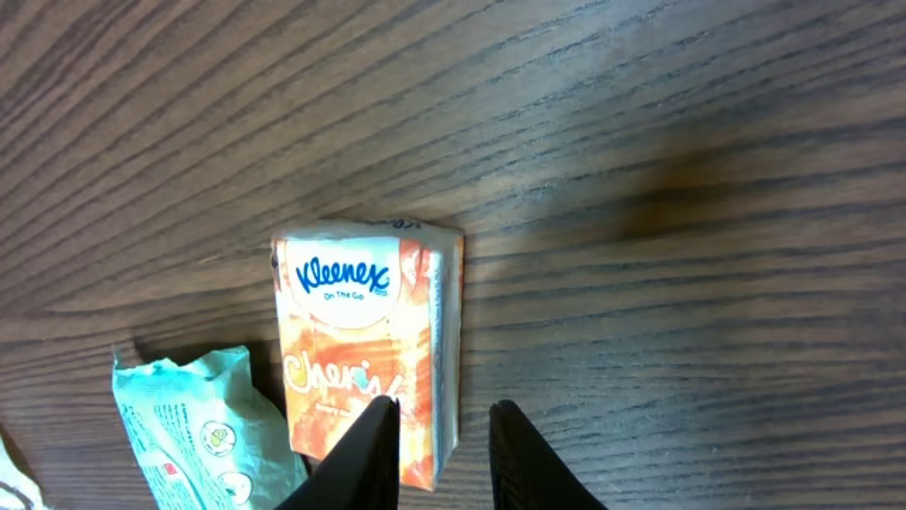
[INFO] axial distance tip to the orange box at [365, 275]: 34 millimeters
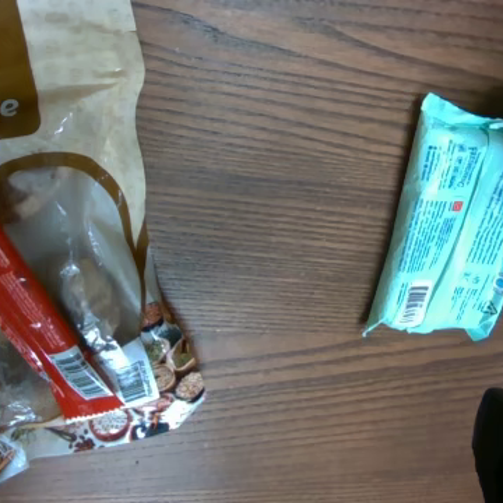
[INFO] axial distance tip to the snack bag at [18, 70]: 121 millimeters
